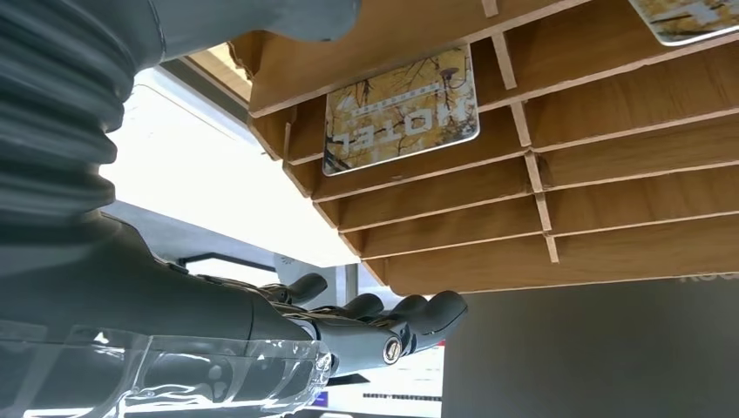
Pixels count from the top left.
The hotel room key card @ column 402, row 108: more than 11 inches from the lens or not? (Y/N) N
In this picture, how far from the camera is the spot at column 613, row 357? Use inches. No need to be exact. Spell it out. nine inches
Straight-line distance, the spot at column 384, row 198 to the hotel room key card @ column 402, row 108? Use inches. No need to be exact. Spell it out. three inches
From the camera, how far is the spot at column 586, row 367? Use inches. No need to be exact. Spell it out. nine inches
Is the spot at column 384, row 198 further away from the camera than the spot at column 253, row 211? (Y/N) N
